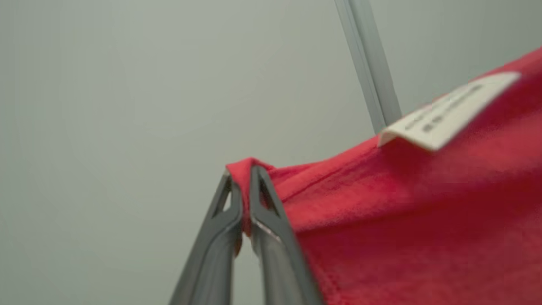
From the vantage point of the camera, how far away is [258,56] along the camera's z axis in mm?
555

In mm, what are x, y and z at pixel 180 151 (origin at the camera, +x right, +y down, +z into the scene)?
(-180, -2, 538)

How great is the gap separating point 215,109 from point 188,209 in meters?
0.207

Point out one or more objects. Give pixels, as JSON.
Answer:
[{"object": "white label", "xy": [446, 109]}]

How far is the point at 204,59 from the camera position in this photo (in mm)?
537

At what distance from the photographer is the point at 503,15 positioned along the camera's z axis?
22.43 inches

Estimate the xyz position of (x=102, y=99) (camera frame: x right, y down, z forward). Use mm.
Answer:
(-322, -101, 505)

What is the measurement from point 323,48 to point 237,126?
9.32 inches

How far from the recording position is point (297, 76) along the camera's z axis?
22.51 inches

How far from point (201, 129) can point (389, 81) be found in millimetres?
401

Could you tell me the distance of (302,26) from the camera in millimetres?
566

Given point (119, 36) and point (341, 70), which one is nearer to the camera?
point (119, 36)

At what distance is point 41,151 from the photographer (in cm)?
48.7

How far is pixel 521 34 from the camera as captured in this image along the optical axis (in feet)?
1.877

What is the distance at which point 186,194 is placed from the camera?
1.784ft

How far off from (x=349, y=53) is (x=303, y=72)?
10.6 cm

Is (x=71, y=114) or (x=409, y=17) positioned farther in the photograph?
(x=409, y=17)
